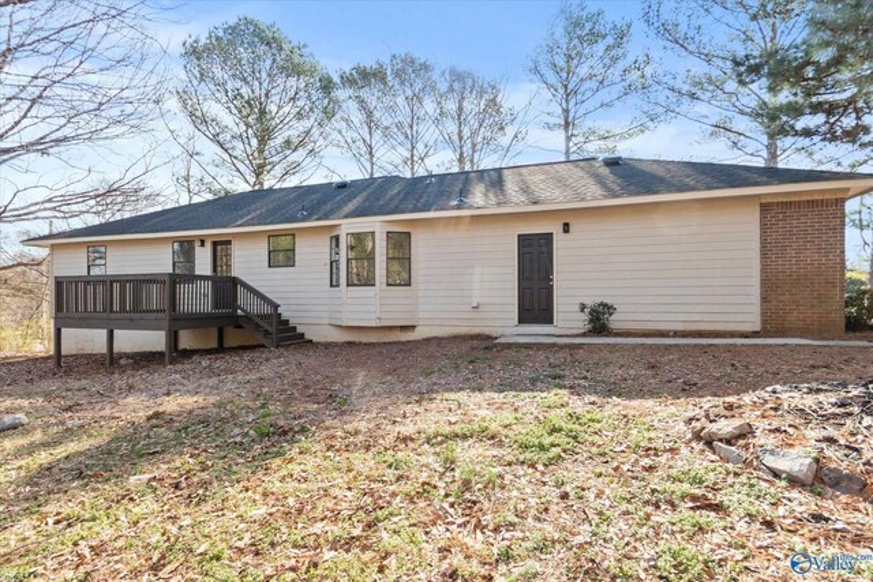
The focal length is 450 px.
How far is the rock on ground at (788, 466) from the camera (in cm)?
282.0
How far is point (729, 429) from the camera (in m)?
3.310
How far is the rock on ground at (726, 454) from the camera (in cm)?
308.8
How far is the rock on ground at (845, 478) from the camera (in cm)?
270.3
